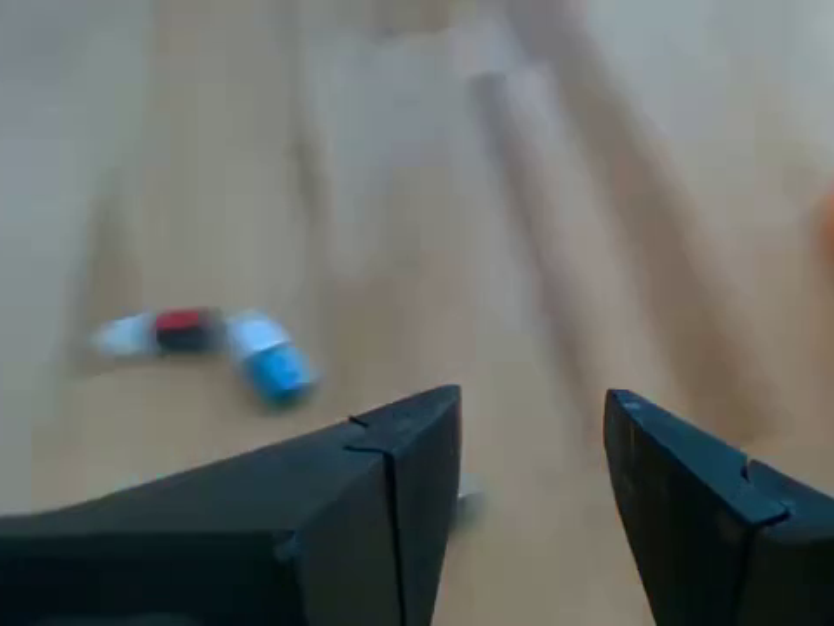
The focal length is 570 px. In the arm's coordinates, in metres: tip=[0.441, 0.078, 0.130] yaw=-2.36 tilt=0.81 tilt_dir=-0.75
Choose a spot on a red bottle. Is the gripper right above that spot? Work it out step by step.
Red bottle: at (181, 331)
Spot straight below the gripper: (524, 503)
Gap right in the image ≈ -0.145 m
Gap up in the image ≈ 0.067 m
Image right, in the arm's axes = (cos(yaw), sin(yaw)) = (cos(-2.36), sin(-2.36)) = (-0.710, -0.704)
Image up, in the arm's axes = (-sin(yaw), cos(yaw)) = (0.704, -0.710)
Move = gap right * image right + gap up * image up = -0.145 * (-0.710, -0.704) + 0.067 * (0.704, -0.710) = (0.150, 0.055) m
New position = tip + move = (0.441, 0.078) + (0.150, 0.055) = (0.591, 0.133) m
Length of the move = sqrt(0.150^2 + 0.055^2) = 0.160 m
Lined up (within 0.02 m)? 0.160 >= 0.02, so no
